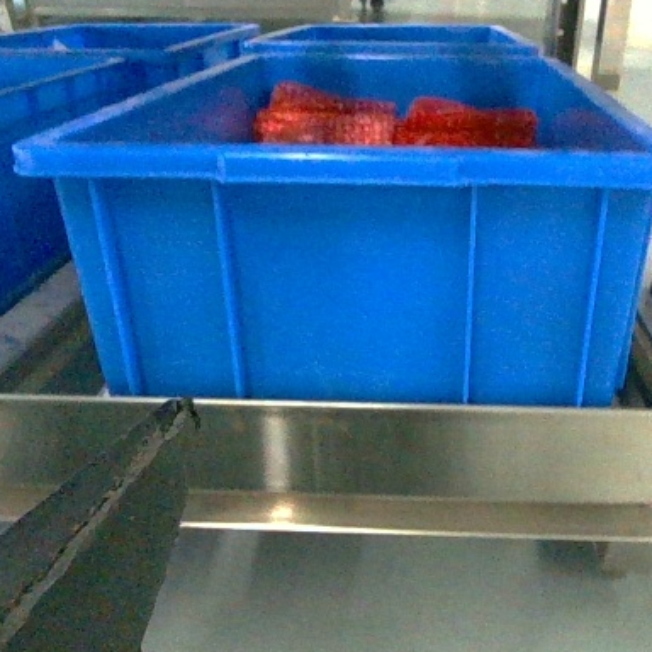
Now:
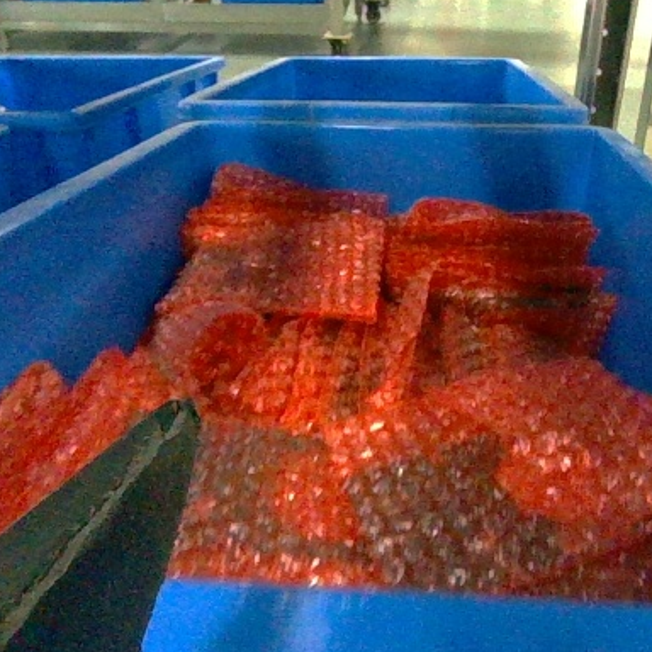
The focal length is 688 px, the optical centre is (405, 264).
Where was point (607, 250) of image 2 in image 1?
[546, 133]
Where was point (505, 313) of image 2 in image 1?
hidden
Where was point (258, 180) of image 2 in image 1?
[304, 93]
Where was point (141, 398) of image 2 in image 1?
hidden
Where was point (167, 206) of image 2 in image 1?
[245, 104]
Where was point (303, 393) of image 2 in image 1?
hidden
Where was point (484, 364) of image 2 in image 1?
hidden
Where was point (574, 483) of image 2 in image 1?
hidden
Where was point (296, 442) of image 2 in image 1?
hidden
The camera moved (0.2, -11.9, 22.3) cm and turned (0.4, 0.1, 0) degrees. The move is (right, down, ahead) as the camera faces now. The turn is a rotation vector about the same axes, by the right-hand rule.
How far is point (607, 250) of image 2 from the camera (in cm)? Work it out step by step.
Match in image 1: (546, 133)
Lens distortion: small
Corrected for the turn = (546, 133) rotated by (-0.4, -0.1, 0) degrees = (545, 138)
Disparity in y = 138 − 250 = -112 px
Pixels from centre = 138 − 264 = -126 px
Depth = (focal length × move down − pixels from centre × move ahead) ÷ disparity = (688 × (-11.9) − (-126) × 22.3) ÷ (-112) = (-8187.2 − (-2809.8)) ÷ (-112) = -5377.4 ÷ (-112) = 48.0 cm
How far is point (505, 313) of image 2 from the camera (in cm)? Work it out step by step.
Match in image 1: hidden, so can't triangulate
Depth ≈ 44.8 cm
